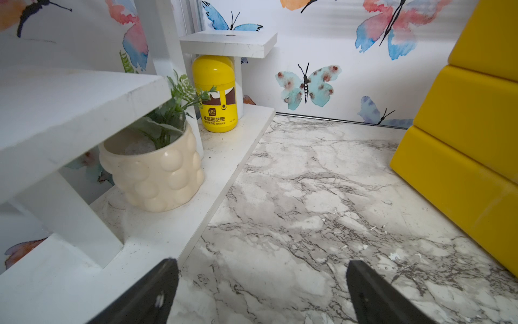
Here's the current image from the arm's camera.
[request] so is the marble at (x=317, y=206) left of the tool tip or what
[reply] No
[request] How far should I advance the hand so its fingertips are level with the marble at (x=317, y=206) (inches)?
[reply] 5.5 in
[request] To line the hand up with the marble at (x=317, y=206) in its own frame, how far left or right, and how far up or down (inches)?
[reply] 3.1 in right and 2.9 in down
